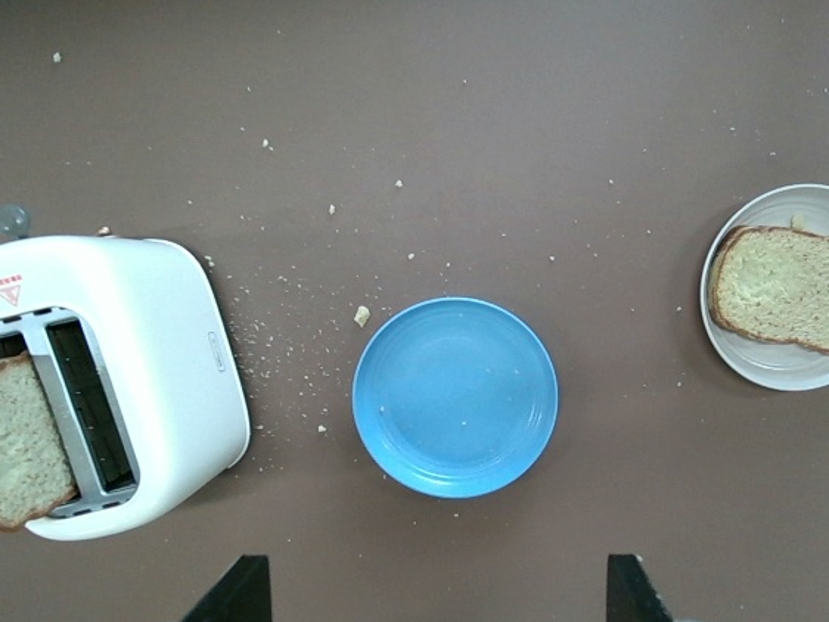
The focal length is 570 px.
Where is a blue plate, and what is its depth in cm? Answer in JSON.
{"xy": [453, 378], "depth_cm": 56.5}
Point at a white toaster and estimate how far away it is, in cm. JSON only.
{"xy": [115, 319], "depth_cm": 39.9}
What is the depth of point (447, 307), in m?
0.546
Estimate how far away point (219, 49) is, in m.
0.524
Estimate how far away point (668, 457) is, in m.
0.587
